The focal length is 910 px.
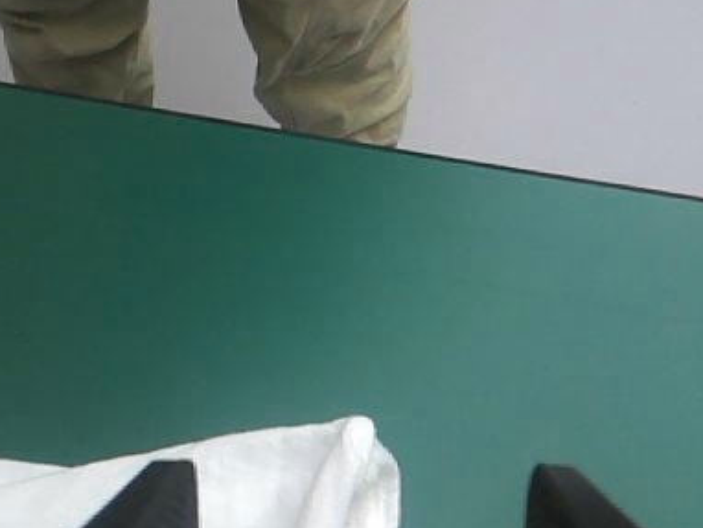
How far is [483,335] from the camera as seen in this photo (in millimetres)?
335

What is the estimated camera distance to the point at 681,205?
1.203ft

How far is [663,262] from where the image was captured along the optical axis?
35.2 centimetres

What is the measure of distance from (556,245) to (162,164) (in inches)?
6.39

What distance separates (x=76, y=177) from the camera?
371 mm

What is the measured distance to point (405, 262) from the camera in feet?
1.151

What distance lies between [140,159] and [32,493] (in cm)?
14.8

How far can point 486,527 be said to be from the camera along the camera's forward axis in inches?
11.72

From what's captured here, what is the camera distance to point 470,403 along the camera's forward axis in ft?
1.052

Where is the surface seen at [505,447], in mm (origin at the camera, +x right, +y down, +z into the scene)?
(53, 64, 312)

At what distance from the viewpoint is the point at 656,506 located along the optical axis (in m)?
0.302

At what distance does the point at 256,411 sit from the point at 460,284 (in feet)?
0.300

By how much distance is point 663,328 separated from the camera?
1.106 feet

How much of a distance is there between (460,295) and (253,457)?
101 millimetres

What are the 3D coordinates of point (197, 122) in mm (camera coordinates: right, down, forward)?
(-65, -60, 387)

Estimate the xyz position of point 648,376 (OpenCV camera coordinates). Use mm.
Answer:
(107, 40, 327)

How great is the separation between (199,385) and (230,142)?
11.1cm

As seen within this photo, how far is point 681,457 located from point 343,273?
0.137 m
